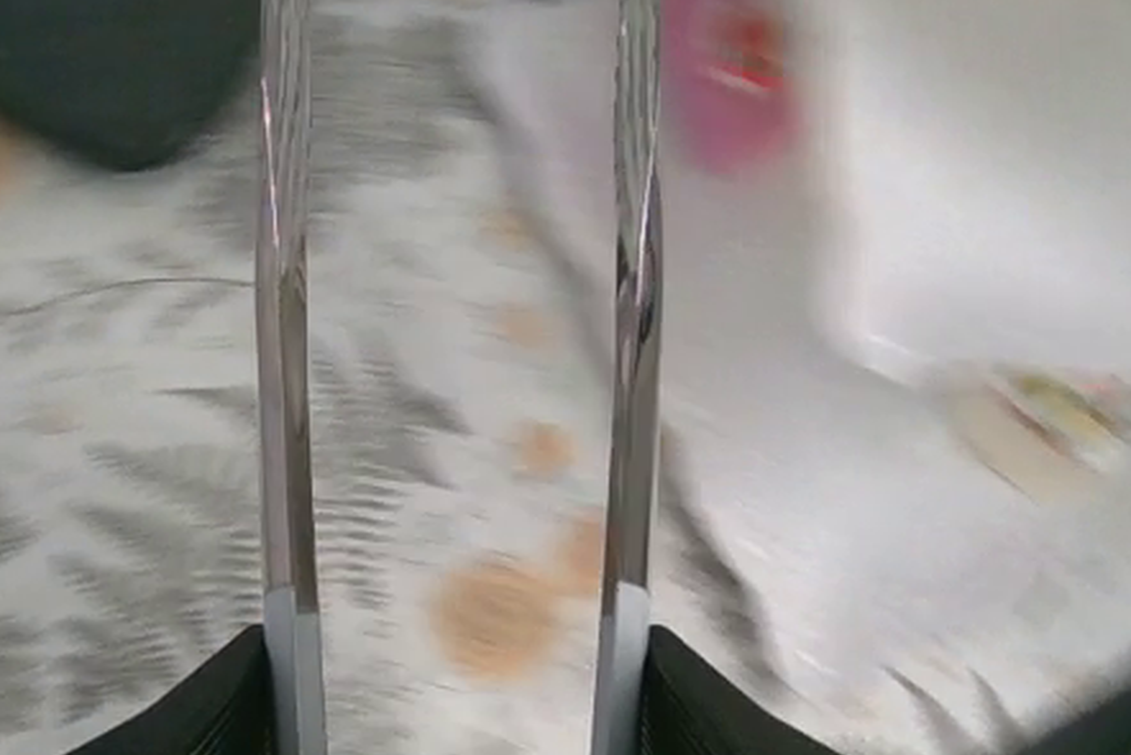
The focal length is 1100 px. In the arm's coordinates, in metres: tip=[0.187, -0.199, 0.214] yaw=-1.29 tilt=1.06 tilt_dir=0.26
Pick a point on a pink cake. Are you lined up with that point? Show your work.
Pink cake: pixel (722, 62)
Going straight down, the gripper lands at: (448, 675)
Error right in the picture ≈ 0.083 m
Error up in the picture ≈ 0.185 m
Picture right, in the arm's axes = (cos(yaw), sin(yaw)) = (cos(-1.29), sin(-1.29)) = (0.277, -0.961)
Picture up, in the arm's axes = (-sin(yaw), cos(yaw)) = (0.961, 0.277)
Move = error right × picture right + error up × picture up = 0.083 × (0.277, -0.961) + 0.185 × (0.961, 0.277) = (0.201, -0.029) m
Target = tip + move = (0.187, -0.199) + (0.201, -0.029) = (0.388, -0.228) m
Distance to move = √(0.201² + (-0.029)²) = 0.203 m
Lined up (within 0.02 m)? 0.203 ≥ 0.02, so no
